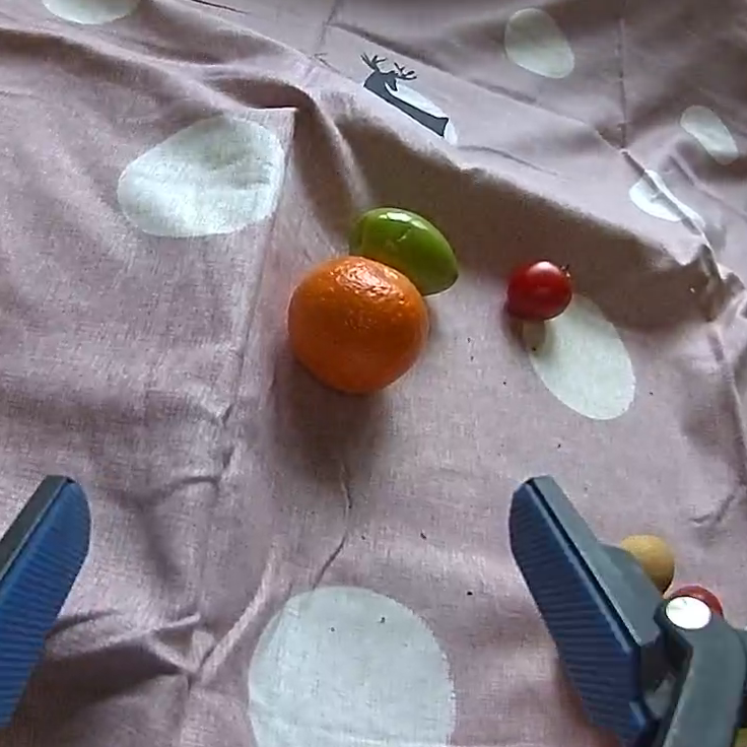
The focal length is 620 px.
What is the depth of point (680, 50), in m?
0.479
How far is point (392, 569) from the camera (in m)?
0.178
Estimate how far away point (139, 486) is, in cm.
14.6
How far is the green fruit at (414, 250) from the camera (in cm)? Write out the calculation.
Real size ≈ 4.6 cm
Opposite edges: (358, 218), (457, 276)
Apparent size = √((457 − 358)² + (276 − 218)²) = 115 px
Depth = focal length × real size / apparent size = 620 × 4.6 / 115 = 24.8 cm
